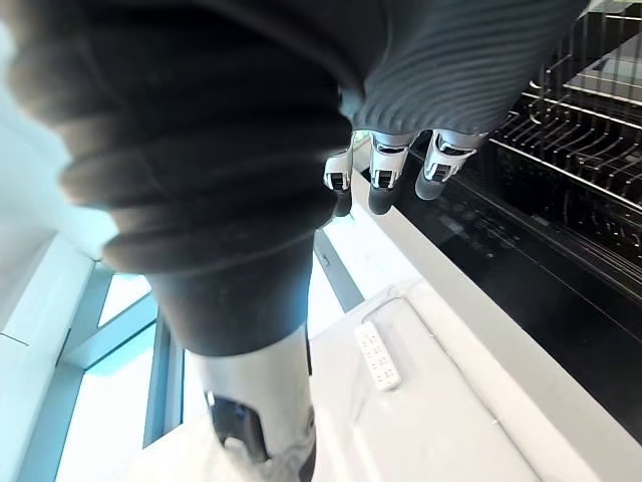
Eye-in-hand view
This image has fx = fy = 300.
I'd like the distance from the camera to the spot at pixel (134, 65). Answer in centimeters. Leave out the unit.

4.3

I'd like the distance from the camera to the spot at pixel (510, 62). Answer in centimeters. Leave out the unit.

7.4

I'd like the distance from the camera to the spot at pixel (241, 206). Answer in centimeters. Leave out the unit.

5.7

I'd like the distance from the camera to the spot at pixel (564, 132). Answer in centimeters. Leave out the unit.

43.0

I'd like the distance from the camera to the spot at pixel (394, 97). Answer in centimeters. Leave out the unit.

8.3

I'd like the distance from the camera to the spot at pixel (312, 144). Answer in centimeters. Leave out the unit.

5.8

